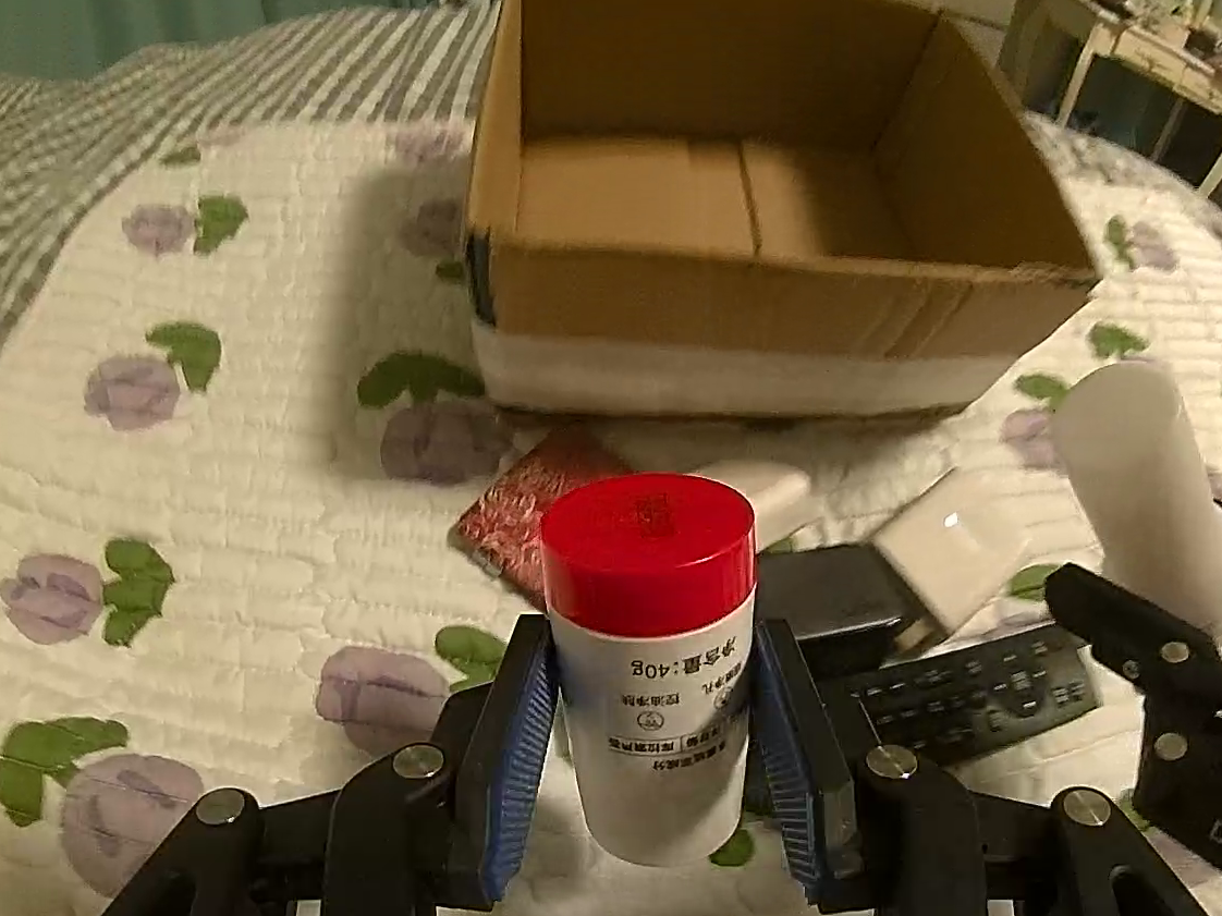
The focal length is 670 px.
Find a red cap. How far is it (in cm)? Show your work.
Location: (643, 554)
Opposite edges: (542, 556), (754, 556)
Size in pixels = 754 − 542 = 212 px
Real size ≈ 3.1 cm
Distance = focal length × real size ÷ size in pixels = 670 × 3.1 ÷ 212 = 9.8 cm
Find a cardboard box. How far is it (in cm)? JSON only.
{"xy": [745, 191], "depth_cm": 33.0}
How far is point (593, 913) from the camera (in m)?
0.148
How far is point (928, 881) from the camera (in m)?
0.056
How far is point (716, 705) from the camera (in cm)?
10.3
